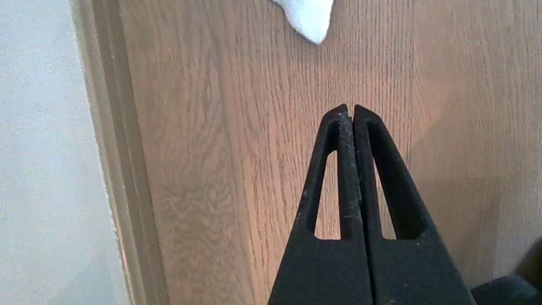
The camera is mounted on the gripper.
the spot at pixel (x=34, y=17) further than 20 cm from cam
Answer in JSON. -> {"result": true}
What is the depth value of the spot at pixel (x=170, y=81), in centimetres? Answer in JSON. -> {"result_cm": 53.0}
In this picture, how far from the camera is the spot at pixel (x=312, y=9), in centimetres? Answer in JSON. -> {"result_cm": 42.9}
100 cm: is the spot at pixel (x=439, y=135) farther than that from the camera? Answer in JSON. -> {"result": false}
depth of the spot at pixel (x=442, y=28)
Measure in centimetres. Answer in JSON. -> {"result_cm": 46.8}
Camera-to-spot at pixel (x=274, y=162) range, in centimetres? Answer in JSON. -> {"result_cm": 55.0}
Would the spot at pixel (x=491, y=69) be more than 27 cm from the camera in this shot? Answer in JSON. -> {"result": true}
